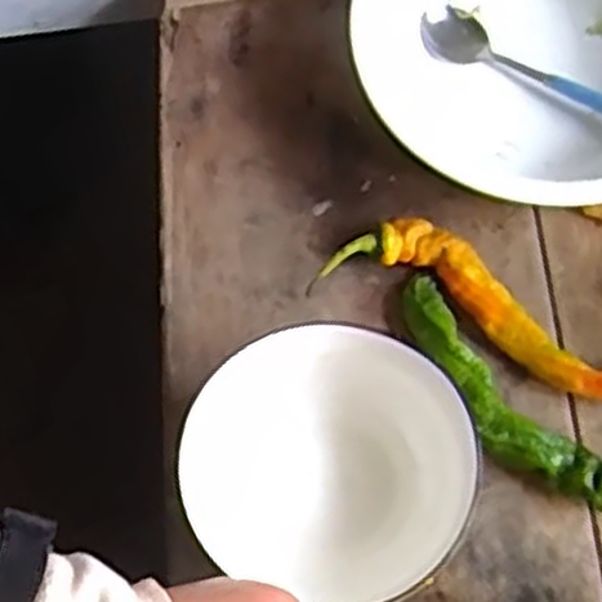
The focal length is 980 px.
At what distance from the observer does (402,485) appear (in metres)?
0.538

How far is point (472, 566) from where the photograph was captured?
558mm

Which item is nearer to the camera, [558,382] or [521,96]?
[558,382]

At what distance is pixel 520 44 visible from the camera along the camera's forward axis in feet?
2.215

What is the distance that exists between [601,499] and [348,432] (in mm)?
145

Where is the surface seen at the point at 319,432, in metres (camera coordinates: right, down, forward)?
(0.010, 0.076, 0.560)

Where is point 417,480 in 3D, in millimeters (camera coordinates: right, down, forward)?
(64, 98, 532)

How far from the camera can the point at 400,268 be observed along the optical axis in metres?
0.613

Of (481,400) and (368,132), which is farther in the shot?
(368,132)

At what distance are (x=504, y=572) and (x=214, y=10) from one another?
42.2cm

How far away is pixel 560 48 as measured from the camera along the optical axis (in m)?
0.669

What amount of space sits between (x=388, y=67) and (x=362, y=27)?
28 millimetres

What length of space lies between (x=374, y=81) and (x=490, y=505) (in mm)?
261

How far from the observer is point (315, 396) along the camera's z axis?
1.827 ft

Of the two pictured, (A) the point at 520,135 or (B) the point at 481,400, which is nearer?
(B) the point at 481,400

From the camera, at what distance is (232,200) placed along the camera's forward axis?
2.101ft

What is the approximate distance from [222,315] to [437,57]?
0.708 ft

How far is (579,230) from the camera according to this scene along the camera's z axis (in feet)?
2.033

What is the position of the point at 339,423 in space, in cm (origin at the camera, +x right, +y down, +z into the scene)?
(2.2, 7.0, 55.5)

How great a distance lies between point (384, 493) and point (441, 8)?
32.0 cm

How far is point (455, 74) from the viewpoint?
641 mm
